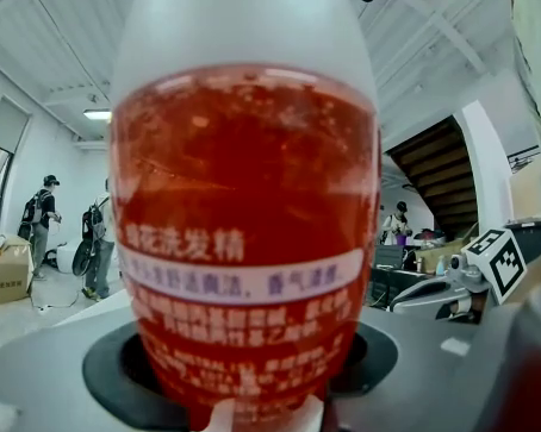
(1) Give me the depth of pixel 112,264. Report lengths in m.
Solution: about 2.192m
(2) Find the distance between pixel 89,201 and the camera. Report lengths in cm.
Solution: about 246.2cm
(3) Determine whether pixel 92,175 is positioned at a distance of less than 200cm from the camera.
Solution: no
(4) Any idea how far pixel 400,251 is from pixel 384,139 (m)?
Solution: about 1.582m
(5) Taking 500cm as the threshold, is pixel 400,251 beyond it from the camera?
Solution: no
